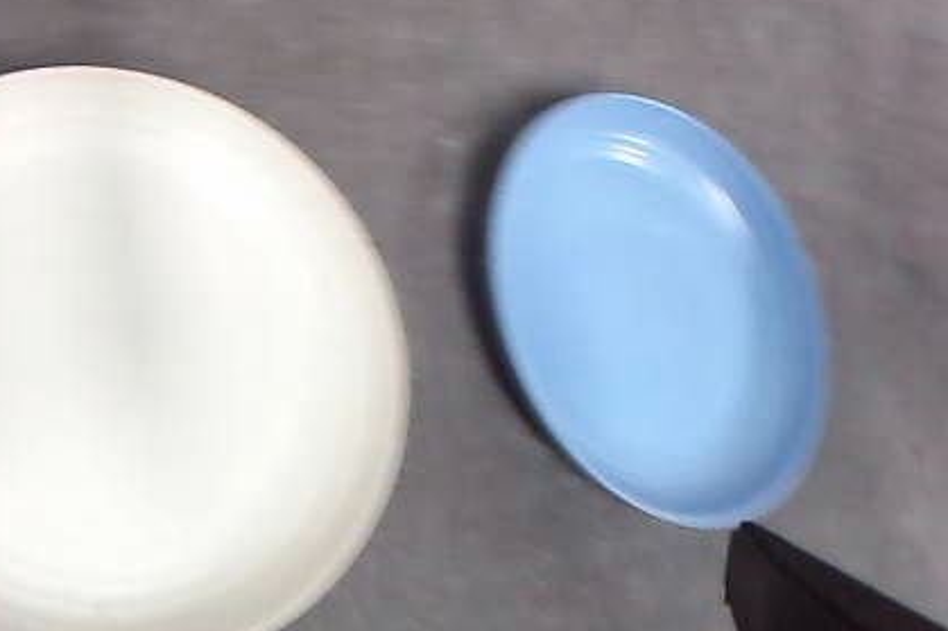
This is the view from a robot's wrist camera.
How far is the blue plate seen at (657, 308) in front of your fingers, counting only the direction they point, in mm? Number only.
353
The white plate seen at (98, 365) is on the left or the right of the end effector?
left
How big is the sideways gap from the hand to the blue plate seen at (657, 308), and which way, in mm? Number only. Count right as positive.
+144
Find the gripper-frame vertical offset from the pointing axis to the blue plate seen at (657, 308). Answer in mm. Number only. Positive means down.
+99
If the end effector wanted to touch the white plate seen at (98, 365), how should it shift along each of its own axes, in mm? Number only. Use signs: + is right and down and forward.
-89, +71, +222
